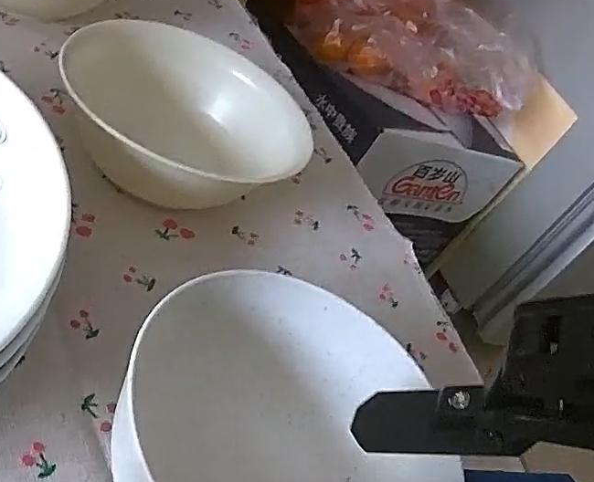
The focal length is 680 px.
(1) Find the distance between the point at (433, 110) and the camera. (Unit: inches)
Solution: 28.8 in, roughly.
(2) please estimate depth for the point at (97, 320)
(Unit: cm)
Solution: Looks like 23.3 cm.
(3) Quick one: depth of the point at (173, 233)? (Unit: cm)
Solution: 28.4 cm, roughly.
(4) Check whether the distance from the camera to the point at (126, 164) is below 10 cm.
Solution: no
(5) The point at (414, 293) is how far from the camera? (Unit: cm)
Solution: It's about 33.7 cm away.
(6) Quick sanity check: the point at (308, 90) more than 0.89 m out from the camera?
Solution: no
